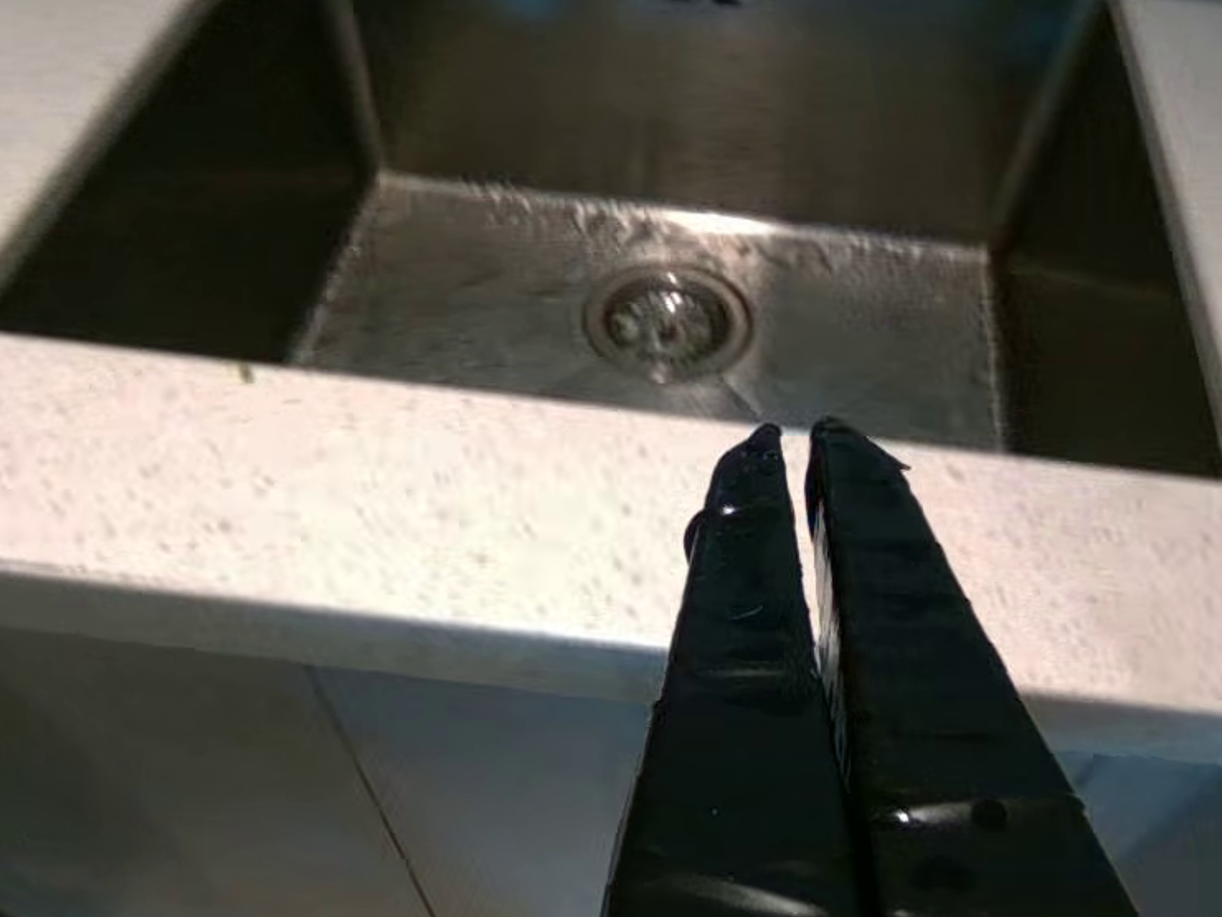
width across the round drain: 11 centimetres.
